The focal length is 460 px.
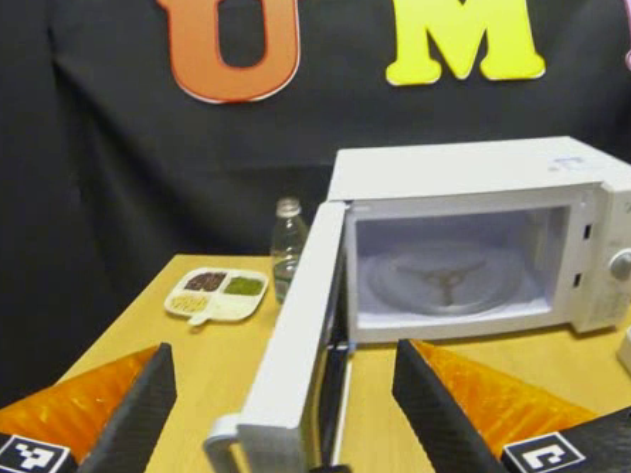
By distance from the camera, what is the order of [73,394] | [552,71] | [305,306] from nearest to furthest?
[73,394] → [305,306] → [552,71]

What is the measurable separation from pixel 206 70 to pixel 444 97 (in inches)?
19.46

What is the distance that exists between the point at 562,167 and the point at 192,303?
23.22 inches

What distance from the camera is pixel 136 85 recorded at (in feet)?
2.735

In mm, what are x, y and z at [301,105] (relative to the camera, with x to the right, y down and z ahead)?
(-27, -294, 862)

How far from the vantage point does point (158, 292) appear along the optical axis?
30.23 inches

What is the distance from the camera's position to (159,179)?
908mm

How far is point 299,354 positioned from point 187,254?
791mm

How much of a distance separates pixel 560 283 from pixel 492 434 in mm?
516

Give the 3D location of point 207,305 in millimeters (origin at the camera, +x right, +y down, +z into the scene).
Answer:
(-169, 129, 707)

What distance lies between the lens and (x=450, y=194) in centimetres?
47.5

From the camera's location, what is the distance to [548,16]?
0.780m

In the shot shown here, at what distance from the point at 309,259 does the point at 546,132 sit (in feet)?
2.501

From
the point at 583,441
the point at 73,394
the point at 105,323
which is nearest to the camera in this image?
the point at 583,441

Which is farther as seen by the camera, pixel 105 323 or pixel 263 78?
pixel 105 323

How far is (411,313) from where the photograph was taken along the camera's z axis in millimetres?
629

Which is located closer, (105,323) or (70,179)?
(70,179)

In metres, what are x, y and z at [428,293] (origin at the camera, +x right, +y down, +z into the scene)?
(0.168, 0.102, 0.661)

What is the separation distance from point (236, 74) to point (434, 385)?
0.850 m

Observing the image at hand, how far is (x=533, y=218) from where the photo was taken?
0.605 m

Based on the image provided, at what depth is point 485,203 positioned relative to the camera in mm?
478

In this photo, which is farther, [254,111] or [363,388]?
[254,111]

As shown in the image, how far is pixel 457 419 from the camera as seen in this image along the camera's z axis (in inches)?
4.11
